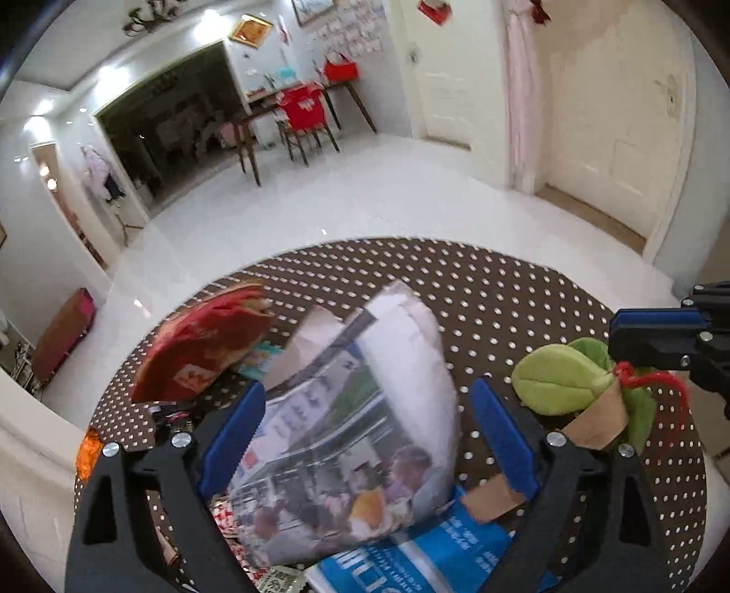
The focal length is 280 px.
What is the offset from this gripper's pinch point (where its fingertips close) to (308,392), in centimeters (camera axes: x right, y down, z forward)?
(-3.1, 1.2, 1.2)

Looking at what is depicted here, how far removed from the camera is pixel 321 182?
6.939 ft

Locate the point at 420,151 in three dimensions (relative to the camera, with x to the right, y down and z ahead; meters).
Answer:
(0.464, -1.357, 2.190)

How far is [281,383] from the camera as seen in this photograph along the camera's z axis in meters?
0.156

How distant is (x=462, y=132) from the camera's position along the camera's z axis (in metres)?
2.057

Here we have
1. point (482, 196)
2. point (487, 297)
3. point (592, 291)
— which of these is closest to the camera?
point (487, 297)

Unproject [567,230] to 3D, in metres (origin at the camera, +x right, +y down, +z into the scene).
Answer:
(1.083, -0.410, 1.216)

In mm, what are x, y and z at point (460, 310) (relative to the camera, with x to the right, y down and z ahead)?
(59, 3, 174)

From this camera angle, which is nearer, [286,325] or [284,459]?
[284,459]

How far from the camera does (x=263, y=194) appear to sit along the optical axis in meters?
2.283

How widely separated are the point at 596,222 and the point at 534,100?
2.602 feet

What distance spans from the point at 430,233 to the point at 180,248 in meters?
2.102

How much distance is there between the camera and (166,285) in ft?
5.656

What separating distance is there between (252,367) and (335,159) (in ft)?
8.837

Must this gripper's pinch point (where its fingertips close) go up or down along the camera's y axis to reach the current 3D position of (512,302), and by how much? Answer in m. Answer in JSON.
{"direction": "up", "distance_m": 0.037}

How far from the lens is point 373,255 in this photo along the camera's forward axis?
0.226 meters

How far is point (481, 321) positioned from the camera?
0.166 metres

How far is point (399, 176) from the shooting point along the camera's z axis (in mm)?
1904

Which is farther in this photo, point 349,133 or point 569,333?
point 349,133

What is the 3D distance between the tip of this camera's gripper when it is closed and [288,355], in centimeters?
6.0

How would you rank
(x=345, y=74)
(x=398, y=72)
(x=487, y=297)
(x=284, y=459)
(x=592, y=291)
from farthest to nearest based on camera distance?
(x=345, y=74)
(x=398, y=72)
(x=592, y=291)
(x=487, y=297)
(x=284, y=459)

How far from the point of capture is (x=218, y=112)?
3599mm

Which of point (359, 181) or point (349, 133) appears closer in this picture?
point (359, 181)

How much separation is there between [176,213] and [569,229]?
395.4cm

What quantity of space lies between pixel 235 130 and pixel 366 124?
1522 millimetres

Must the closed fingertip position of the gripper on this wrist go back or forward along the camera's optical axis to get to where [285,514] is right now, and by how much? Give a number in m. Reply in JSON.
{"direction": "back", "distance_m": 0.022}

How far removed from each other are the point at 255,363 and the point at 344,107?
365.7 cm
